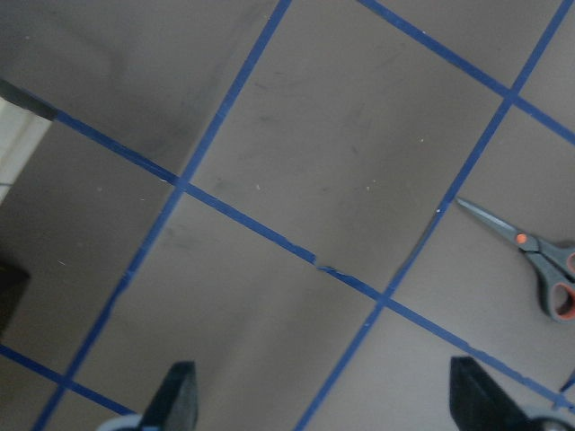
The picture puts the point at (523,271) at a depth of 0.444m.
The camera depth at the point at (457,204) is 0.430m.
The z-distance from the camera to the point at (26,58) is 0.388m.
